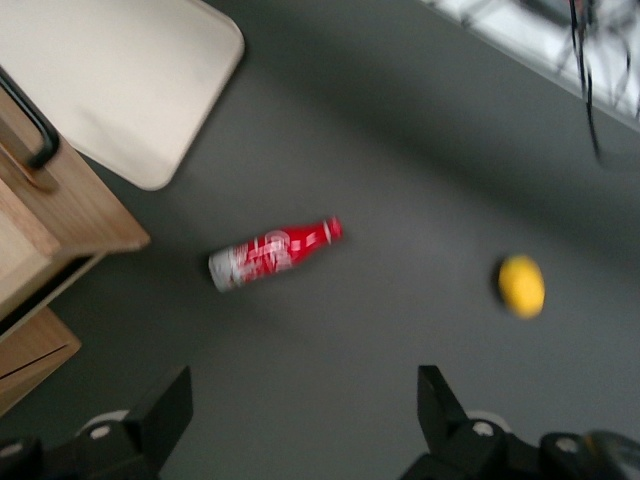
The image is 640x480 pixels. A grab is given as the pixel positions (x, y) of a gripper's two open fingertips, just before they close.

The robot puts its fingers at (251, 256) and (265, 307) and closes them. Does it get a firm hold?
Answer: No

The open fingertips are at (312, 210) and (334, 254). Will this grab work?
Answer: No

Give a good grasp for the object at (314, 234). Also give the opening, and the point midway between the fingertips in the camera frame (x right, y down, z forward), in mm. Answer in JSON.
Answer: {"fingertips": [[268, 226], [285, 273]], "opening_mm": 71, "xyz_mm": [-68, 13, 552]}

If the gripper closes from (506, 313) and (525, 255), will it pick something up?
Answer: Yes

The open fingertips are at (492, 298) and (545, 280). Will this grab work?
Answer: Yes

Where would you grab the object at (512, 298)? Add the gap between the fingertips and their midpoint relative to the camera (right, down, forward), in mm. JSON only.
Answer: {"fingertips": [[515, 255], [518, 315]], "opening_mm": 90, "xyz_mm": [283, 66, 562]}

